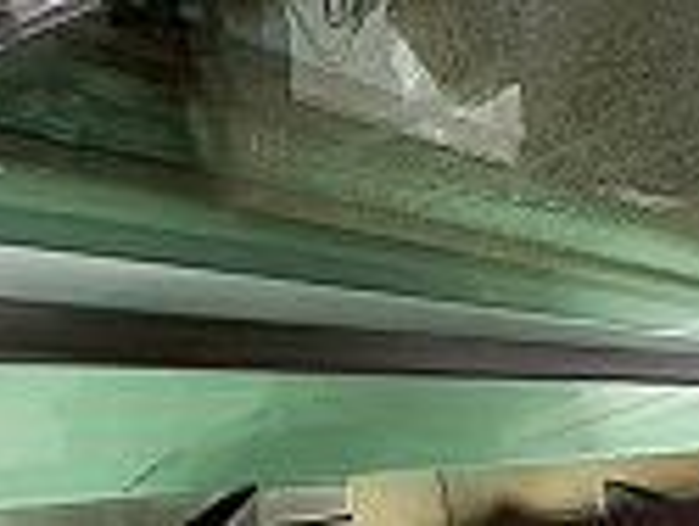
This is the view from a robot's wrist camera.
* **the surface at (120, 293) camera range:** 15.2 centimetres.
* **the surface at (69, 372) distance from viewpoint:** 14.3 centimetres.
* **the surface at (64, 159) z-depth:** 14.3 centimetres.
* **closer one (the surface at (153, 260), the surface at (19, 97)):** The surface at (19, 97).
